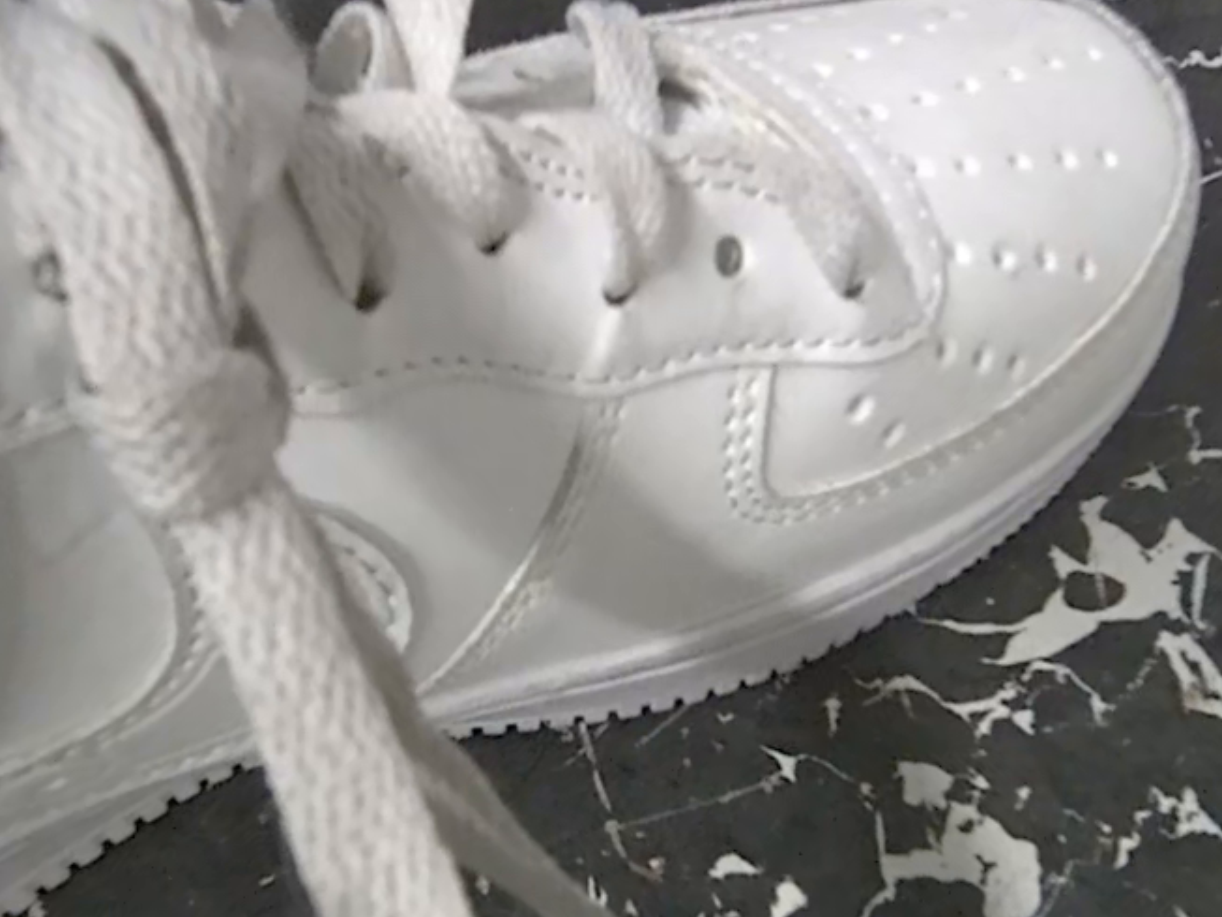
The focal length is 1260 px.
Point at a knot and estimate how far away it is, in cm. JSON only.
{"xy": [195, 433], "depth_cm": 8.6}
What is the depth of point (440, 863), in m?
0.084
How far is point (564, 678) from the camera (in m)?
0.156
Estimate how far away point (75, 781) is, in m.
0.123
